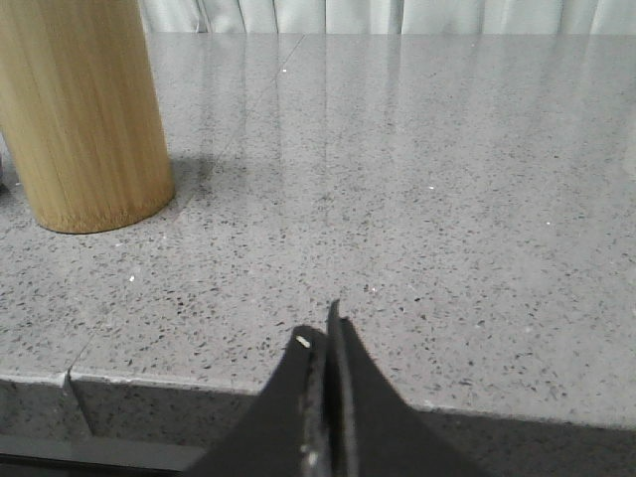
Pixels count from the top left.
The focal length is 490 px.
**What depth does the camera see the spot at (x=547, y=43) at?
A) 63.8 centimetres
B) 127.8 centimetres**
A) 63.8 centimetres

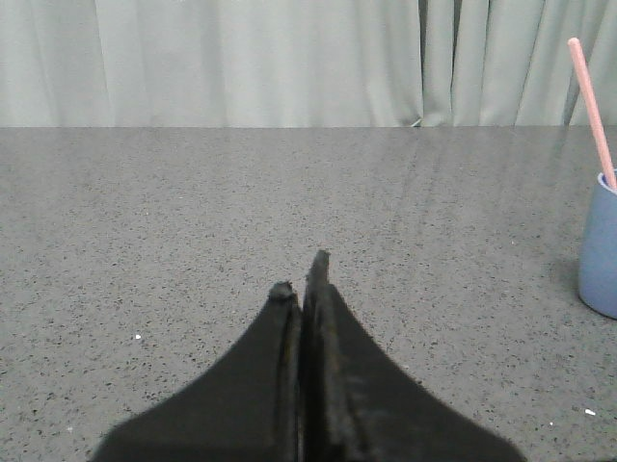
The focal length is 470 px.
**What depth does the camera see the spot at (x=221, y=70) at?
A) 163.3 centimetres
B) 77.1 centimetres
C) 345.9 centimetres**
B) 77.1 centimetres

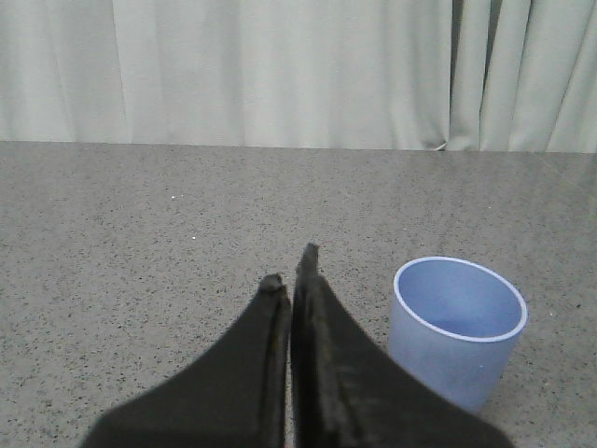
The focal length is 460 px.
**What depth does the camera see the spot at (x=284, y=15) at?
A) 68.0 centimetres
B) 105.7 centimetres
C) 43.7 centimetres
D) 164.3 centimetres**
A) 68.0 centimetres

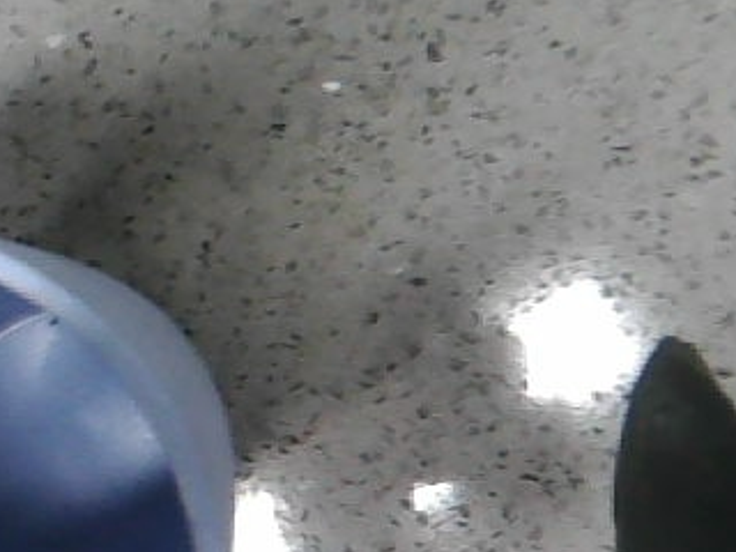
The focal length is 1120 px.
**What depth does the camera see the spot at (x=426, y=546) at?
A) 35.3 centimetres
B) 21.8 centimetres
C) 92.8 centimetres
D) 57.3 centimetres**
B) 21.8 centimetres

